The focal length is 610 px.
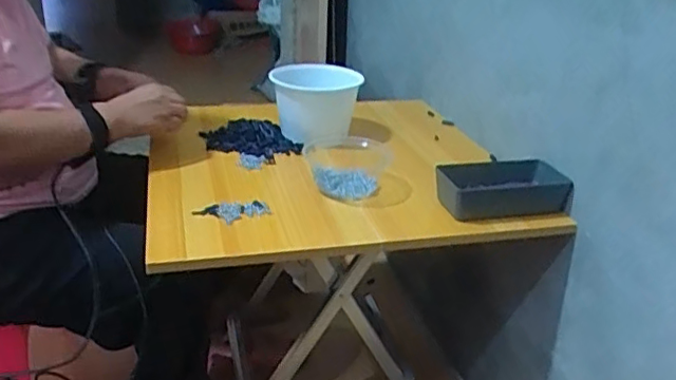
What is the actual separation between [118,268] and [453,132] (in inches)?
26.86

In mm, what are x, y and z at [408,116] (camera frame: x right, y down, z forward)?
(148, -155, 1291)

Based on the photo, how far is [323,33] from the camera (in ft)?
6.296

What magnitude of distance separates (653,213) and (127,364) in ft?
3.034

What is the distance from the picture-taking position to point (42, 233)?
872 millimetres

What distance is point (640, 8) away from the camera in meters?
0.724

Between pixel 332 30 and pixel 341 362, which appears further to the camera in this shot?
pixel 332 30

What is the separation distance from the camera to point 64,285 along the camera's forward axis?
2.974ft

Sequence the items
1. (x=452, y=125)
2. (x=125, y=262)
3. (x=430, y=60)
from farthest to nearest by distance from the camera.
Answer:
1. (x=430, y=60)
2. (x=452, y=125)
3. (x=125, y=262)

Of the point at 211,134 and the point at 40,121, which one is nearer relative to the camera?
the point at 40,121

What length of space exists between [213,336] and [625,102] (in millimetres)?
989

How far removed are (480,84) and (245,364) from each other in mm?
731

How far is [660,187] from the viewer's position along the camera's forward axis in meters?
0.716

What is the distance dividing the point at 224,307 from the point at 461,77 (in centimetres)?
70.3

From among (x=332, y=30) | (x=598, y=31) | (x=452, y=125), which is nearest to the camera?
(x=598, y=31)

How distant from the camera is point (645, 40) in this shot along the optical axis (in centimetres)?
72.3

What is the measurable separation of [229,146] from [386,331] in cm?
64.8

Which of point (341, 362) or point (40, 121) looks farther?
point (341, 362)

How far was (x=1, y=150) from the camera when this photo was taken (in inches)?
32.21

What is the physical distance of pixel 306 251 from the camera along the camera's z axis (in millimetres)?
801

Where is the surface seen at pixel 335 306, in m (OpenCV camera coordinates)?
(-0.005, 0.199, 1.044)

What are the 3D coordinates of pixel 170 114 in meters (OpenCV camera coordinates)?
(-0.261, -0.118, 0.955)

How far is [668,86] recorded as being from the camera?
27.17 inches
